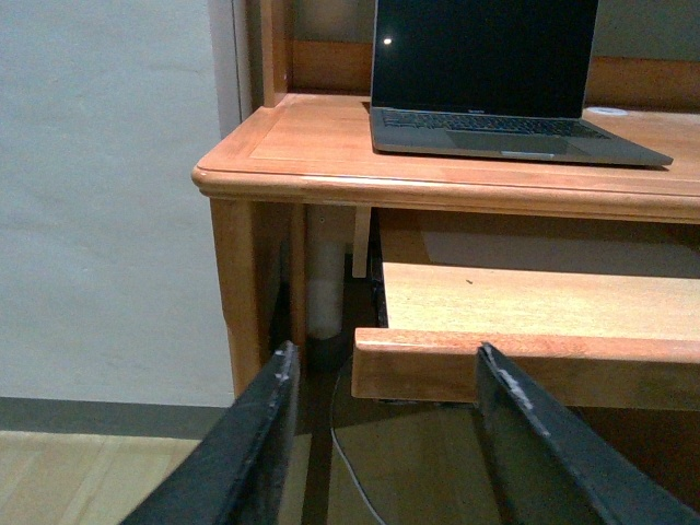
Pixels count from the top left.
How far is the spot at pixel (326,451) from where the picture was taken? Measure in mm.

929 mm.

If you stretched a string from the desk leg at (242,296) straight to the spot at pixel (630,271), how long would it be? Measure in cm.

37.7 cm.

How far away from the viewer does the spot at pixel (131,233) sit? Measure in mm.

717 mm.

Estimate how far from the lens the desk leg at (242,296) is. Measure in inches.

17.0 in.

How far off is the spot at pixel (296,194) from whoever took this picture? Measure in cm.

37.5 cm.

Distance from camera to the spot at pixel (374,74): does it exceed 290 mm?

Yep.

